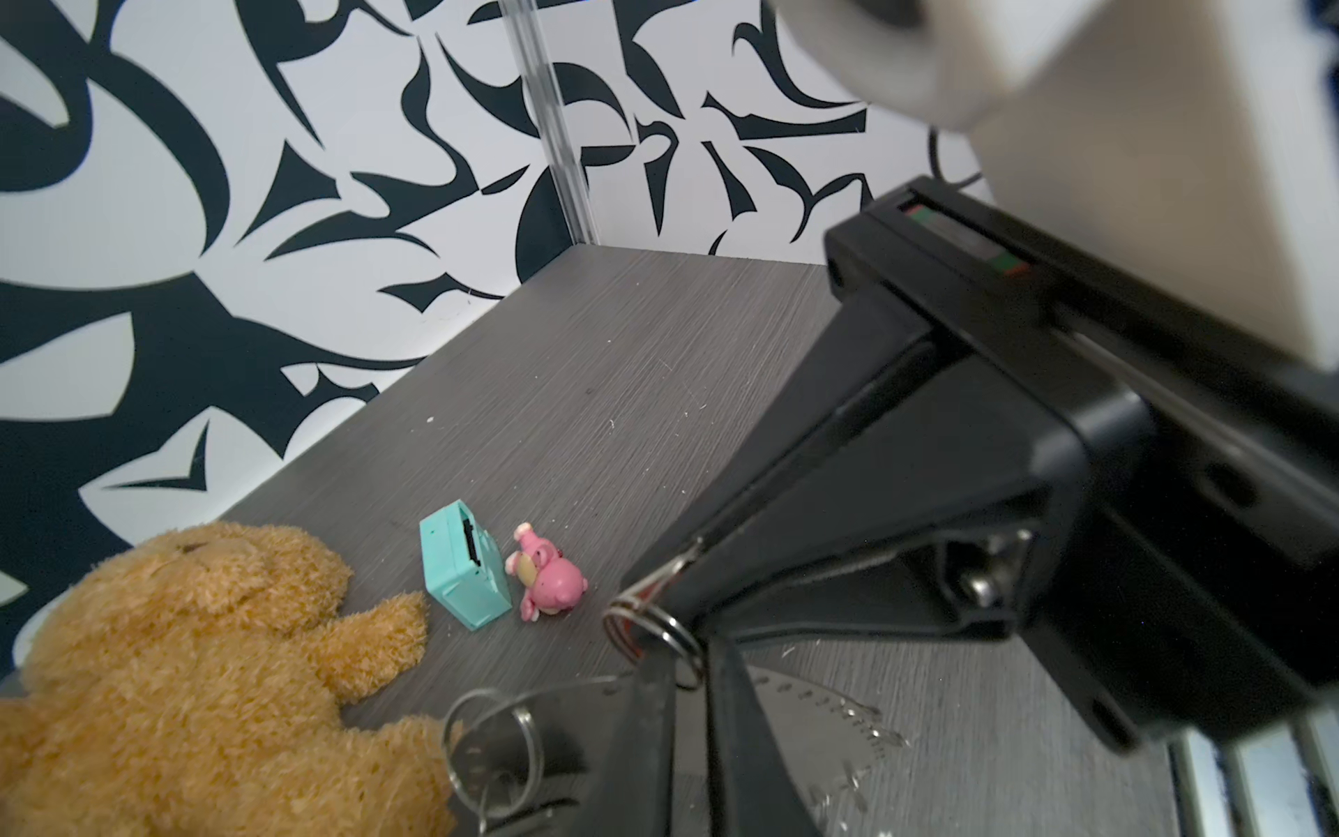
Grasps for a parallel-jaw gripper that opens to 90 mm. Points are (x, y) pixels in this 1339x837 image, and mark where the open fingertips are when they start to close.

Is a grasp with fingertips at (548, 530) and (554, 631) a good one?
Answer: Yes

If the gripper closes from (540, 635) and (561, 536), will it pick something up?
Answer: Yes

